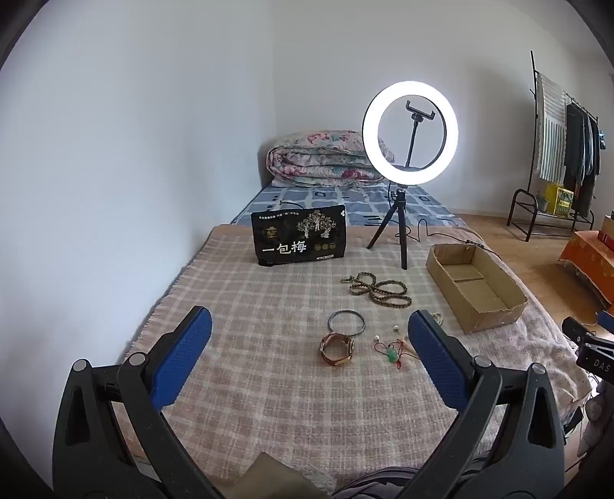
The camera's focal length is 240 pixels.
Of the spot at pixel <200, 162> and the spot at pixel <279, 57>, the one with the larger depth is the spot at pixel <279, 57>.
Depth comparison of the spot at pixel <368, 239> and the spot at pixel <125, 253>: the farther is the spot at pixel <368, 239>.
The estimated depth of the spot at pixel <301, 166> from the camera is 51.8 inches.
Judging by eye, the spot at pixel <273, 333> is 16.0 inches from the camera.
The z-distance from the camera to the spot at pixel <327, 332> is 16.0 inches.
The spot at pixel <125, 253> and the spot at pixel <301, 166> are 43.3 inches apart.
